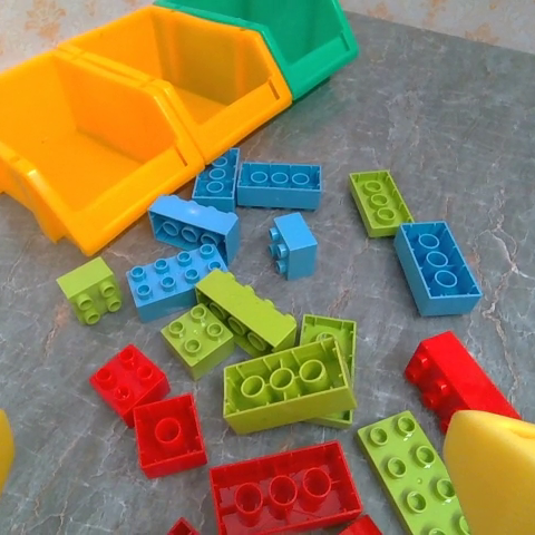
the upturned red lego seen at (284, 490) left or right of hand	right
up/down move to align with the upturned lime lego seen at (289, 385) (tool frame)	down by 7.6cm
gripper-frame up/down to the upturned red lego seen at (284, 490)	down by 11.0cm
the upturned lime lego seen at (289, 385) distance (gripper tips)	13.1cm
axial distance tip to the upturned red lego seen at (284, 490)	6.9cm
